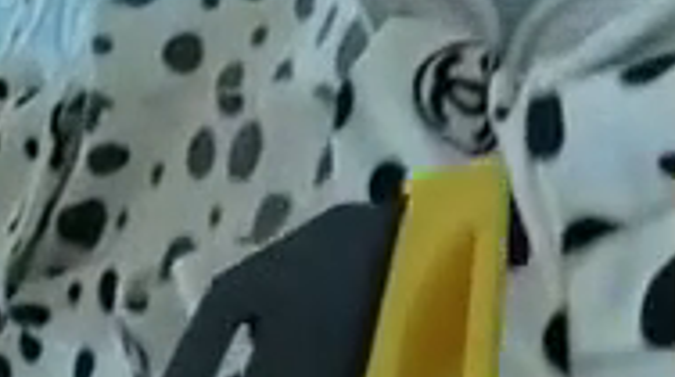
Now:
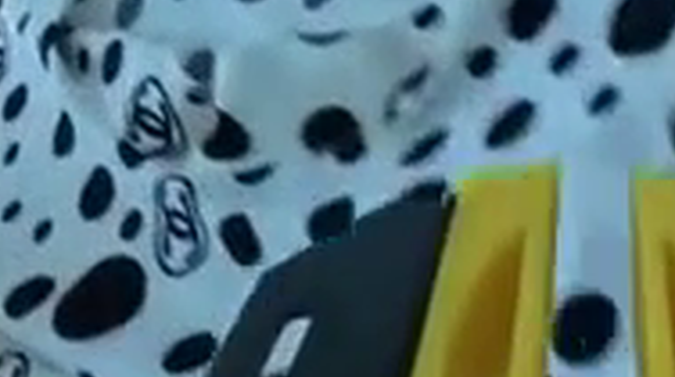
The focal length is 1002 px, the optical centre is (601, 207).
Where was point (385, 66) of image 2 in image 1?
out of view
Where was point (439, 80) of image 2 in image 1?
out of view
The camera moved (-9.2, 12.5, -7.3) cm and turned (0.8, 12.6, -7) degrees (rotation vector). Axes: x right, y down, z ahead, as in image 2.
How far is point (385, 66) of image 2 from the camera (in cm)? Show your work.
In image 1: out of view, so can't triangulate
Depth by eye ≈ 41.3 cm
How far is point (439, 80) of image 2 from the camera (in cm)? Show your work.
In image 1: out of view, so can't triangulate
Depth by eye ≈ 40.4 cm
